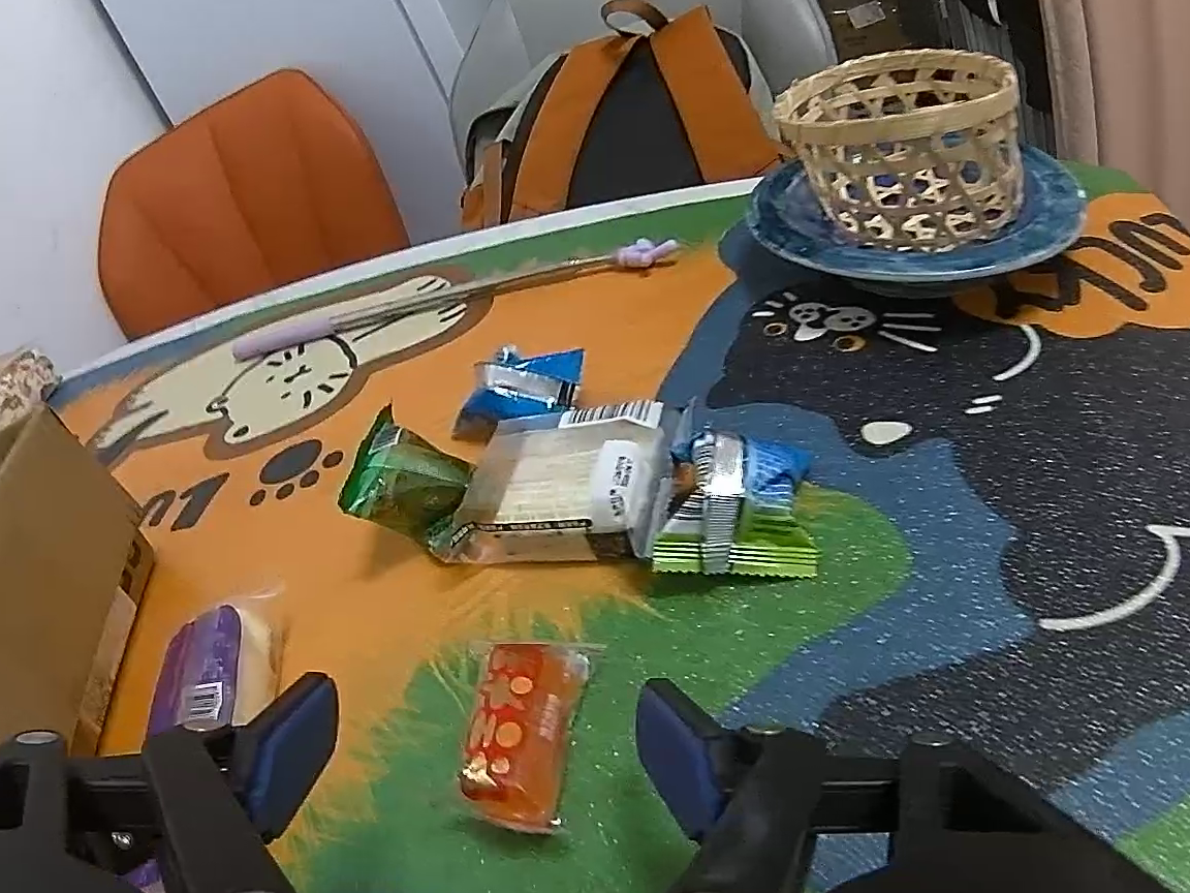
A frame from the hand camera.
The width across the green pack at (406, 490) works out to 4.1 cm.
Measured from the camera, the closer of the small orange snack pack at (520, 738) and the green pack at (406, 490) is the small orange snack pack.
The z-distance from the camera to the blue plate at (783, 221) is 31.0 cm.
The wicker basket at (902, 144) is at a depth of 23.6 cm.
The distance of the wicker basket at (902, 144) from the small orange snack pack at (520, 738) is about 24.9 cm.
